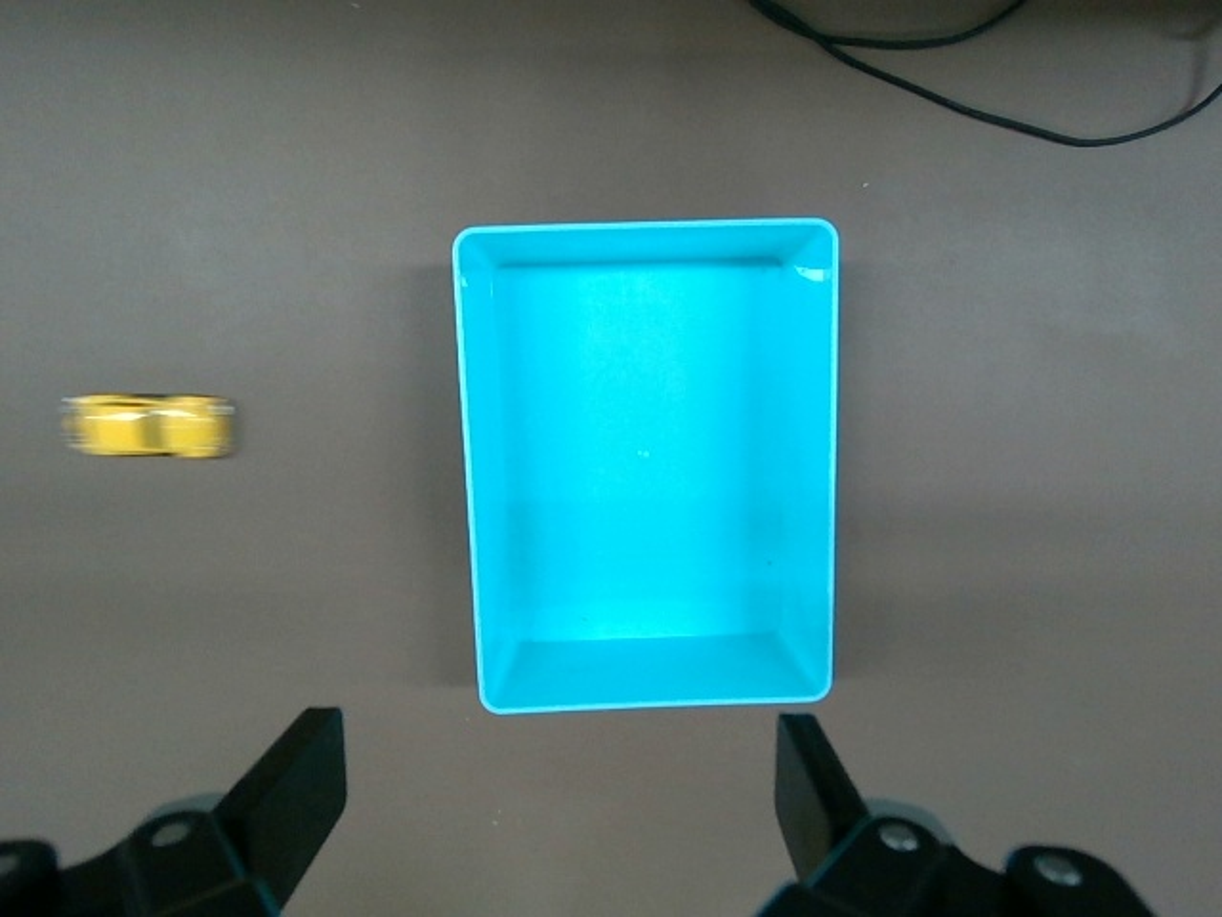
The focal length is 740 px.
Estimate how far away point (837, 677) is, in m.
0.597
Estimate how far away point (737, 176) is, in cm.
53.8
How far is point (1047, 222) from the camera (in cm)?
54.7
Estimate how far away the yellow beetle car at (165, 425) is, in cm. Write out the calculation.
Physical span ≈ 12.7 cm
Endpoints: (63, 423), (231, 427)
Span in pixels = sqrt((231 - 63)^2 + (427 - 423)^2) = 168 px
Depth = focal length * physical span / span in pixels = 740 * 12.7 / 168 = 55.9 cm
